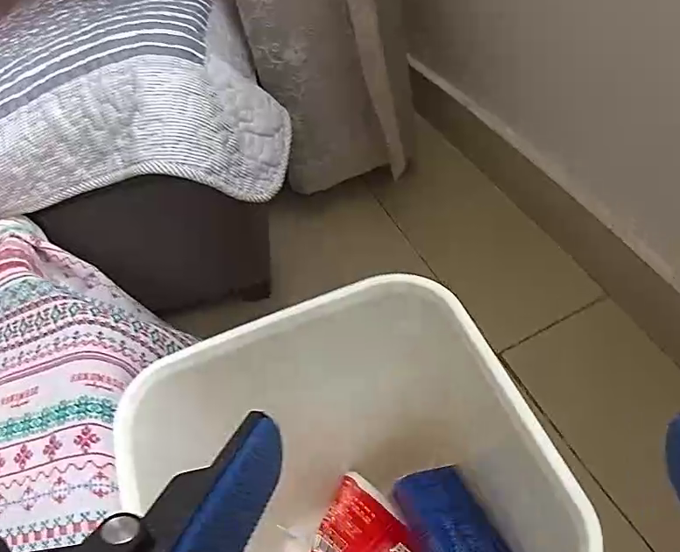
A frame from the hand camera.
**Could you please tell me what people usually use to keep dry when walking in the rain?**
An umbrella or raincoat

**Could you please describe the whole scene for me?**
A white container with rounded corners stands in a room with a beige tiled floor, with a red item and a blue item inside it. Patterned fabric in pink, green and white lies to the left, near a dark piece of furniture draped with a grey and white quilted cover. A grey curtain hangs by the wall, and part of a blue and black gripper reaches in from the bottom.

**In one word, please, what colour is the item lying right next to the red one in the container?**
Blue

**Which lies at the greater depth: the bin at (388,291) or the point at (661,97)?**
the point at (661,97)

**How far is the red packet at (371,545) away from the blue box at (467,535)?**
8.9 centimeters

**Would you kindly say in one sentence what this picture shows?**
It shows a gripper over an open white container holding a couple of colourful items, on a tiled floor beside quilted and patterned fabrics.

